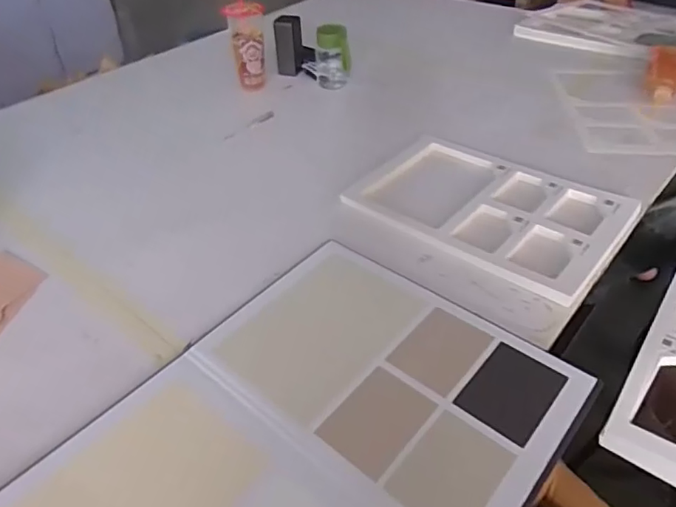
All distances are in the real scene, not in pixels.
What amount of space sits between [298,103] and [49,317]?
2.257 feet

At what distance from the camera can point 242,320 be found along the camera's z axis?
0.670 m

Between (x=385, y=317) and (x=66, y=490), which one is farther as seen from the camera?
(x=385, y=317)

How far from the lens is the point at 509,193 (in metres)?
0.846

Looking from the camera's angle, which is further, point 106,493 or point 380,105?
point 380,105

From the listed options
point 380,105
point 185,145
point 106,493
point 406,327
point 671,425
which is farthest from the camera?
point 380,105

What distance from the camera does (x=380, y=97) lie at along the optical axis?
3.806 ft

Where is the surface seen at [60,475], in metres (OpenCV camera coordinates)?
(-0.269, 0.215, 0.508)

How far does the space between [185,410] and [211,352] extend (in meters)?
0.094

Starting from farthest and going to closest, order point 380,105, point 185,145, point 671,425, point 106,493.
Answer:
point 380,105 → point 185,145 → point 671,425 → point 106,493

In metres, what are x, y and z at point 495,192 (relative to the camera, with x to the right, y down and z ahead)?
(0.249, -0.097, 0.847)

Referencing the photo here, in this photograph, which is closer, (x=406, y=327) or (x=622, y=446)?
(x=406, y=327)

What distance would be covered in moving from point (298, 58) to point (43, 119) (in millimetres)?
572

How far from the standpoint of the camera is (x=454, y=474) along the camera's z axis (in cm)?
51.0

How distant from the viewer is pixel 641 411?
746 mm

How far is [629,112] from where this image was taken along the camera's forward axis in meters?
1.044

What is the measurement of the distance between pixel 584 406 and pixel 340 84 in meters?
0.877

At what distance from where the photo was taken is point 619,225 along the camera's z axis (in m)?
0.776

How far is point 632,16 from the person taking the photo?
1.367m

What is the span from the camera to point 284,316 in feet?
2.178

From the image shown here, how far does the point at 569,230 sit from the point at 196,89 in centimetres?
76.7

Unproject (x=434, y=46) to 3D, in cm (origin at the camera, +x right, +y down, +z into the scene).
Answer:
(23.1, -49.5, 126.0)

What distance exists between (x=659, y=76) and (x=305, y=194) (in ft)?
2.443
